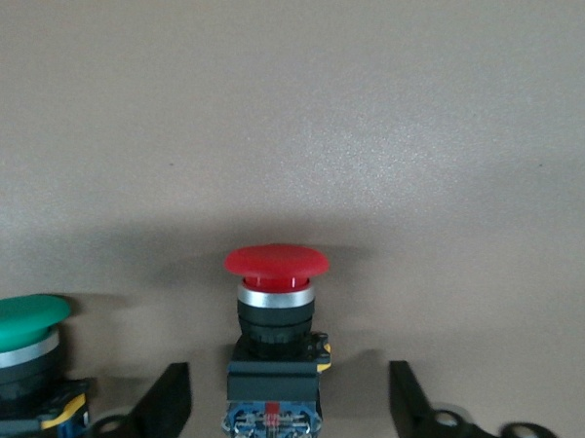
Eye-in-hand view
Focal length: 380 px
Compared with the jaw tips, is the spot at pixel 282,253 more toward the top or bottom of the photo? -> top
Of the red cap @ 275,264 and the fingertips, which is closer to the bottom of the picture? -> the fingertips
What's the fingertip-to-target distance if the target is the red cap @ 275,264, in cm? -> 5.4
